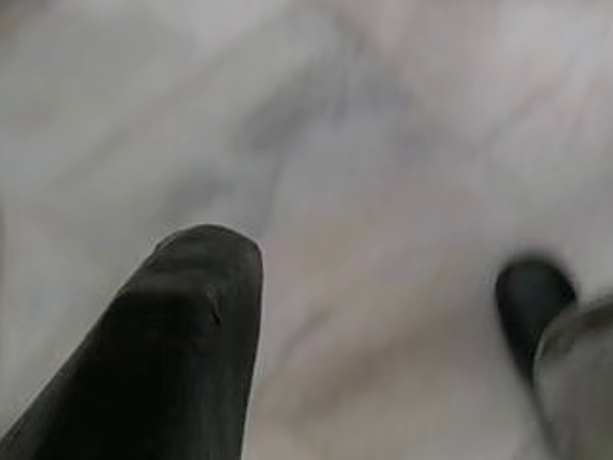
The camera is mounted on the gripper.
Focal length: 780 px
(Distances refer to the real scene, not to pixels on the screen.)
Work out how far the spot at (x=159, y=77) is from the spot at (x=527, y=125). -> About 0.300 m.
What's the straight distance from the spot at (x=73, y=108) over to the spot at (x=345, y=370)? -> About 0.309 m apart.
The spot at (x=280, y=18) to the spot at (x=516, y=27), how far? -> Estimated: 0.189 m.
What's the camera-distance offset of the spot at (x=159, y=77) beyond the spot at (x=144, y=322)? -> My estimate is 0.574 m.
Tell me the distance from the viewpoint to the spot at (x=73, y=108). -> Its depth is about 0.661 m.
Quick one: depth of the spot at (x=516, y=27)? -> Its depth is about 0.607 m.
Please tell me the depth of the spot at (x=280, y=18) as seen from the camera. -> Roughly 0.629 m from the viewpoint.
